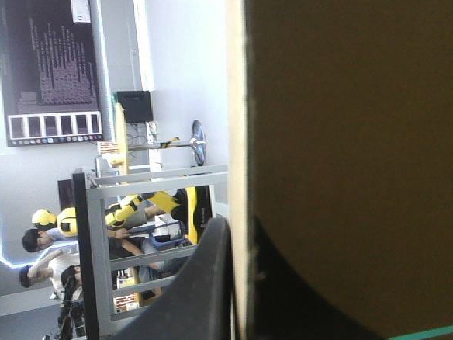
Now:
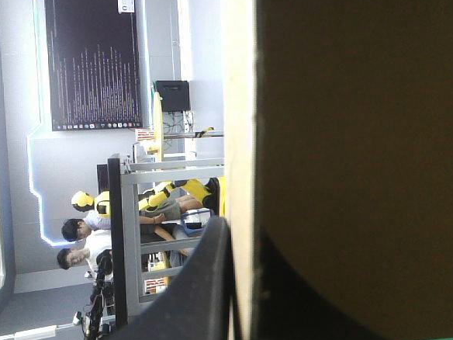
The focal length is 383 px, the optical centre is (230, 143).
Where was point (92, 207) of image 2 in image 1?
[55, 225]
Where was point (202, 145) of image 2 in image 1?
[167, 156]
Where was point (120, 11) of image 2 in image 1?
[75, 21]
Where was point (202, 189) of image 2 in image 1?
[170, 201]
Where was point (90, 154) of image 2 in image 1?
[50, 170]
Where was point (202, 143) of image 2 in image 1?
[168, 153]
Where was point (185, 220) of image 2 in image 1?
[154, 234]
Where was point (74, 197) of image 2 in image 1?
[35, 216]
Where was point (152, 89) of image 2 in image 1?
[113, 100]
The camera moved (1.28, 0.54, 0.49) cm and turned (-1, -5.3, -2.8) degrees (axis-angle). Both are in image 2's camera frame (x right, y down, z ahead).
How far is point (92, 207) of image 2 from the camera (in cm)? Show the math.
In image 1: (55, 225)
Lens distortion: small
With the camera's turn undone = (55, 225) rotated by (1, 5.3, 2.8) degrees = (93, 208)
Disparity in x = 93 − 92 = 1 px, too small to triangulate
Depth by eye ≈ 288.6 cm
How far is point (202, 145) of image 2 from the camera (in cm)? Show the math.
In image 1: (167, 156)
Lens distortion: small
With the camera's turn undone = (167, 156) rotated by (1, 5.3, 2.8) degrees = (203, 147)
Disparity in y = 147 − 145 = 2 px, too small to triangulate
Depth by eye ≈ 386.7 cm
